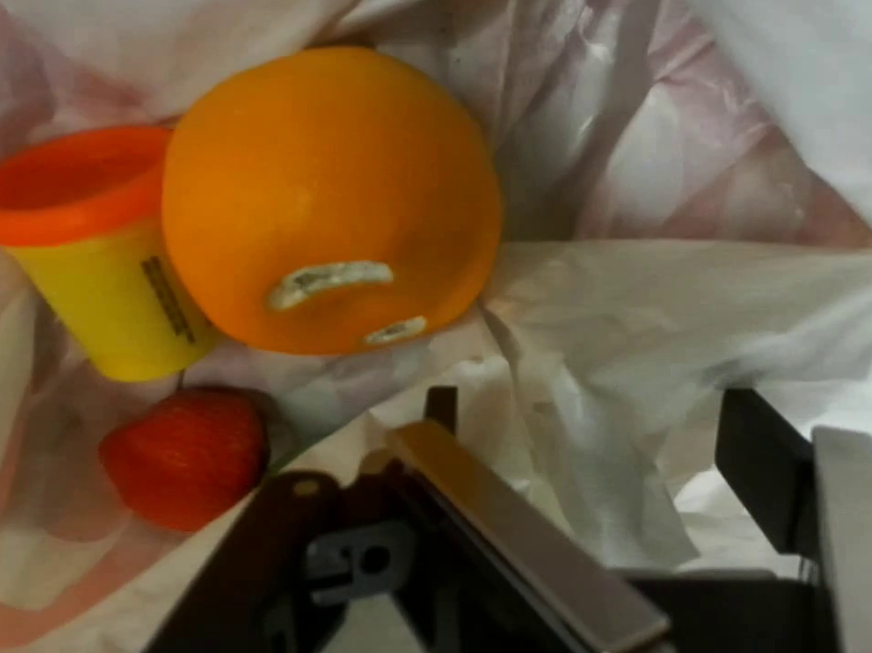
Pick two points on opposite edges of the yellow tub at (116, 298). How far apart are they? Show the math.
Actual span ≈ 6.5 cm
Opposite edges: (59, 137), (116, 380)
Span in the image = √((116 - 59)² + (380 - 137)²) = 250 px
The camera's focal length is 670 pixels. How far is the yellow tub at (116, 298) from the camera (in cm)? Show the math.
Distance = focal length · actual span / span in the image = 670 · 6.5 / 250 = 17.4 cm
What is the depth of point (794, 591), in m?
0.09
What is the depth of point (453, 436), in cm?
12.4
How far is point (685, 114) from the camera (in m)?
0.17
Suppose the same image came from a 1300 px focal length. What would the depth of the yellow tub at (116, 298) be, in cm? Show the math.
Distance = focal length · actual span / span in the image = 1300 · 6.5 / 250 = 33.8 cm
